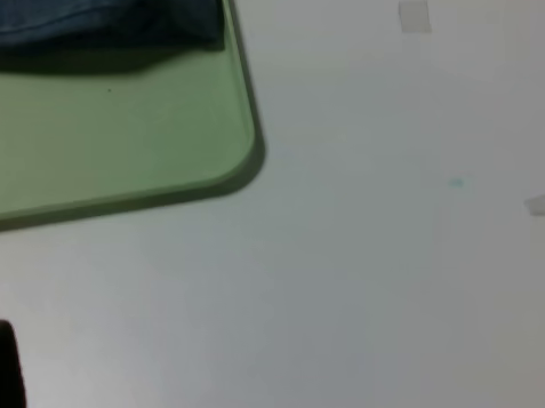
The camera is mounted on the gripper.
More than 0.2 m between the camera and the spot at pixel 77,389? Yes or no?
No.

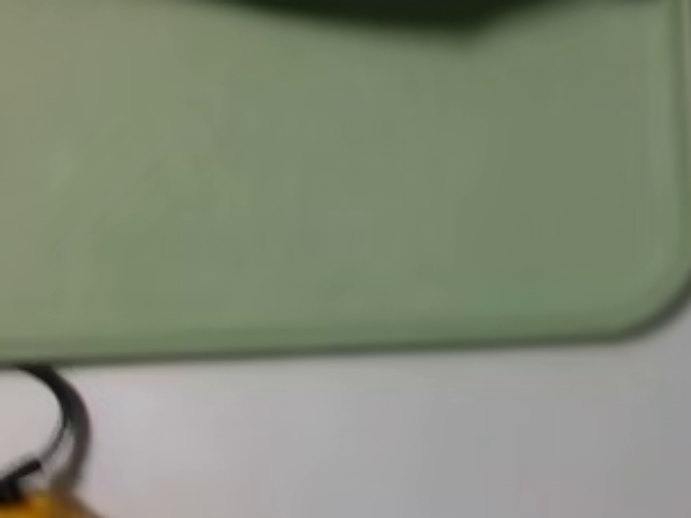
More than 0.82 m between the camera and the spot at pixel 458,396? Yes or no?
No.

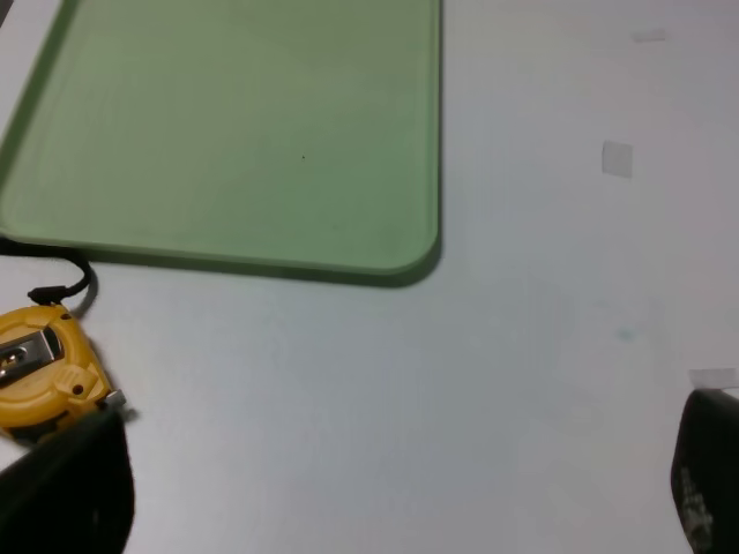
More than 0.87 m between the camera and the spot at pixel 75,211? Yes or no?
No.

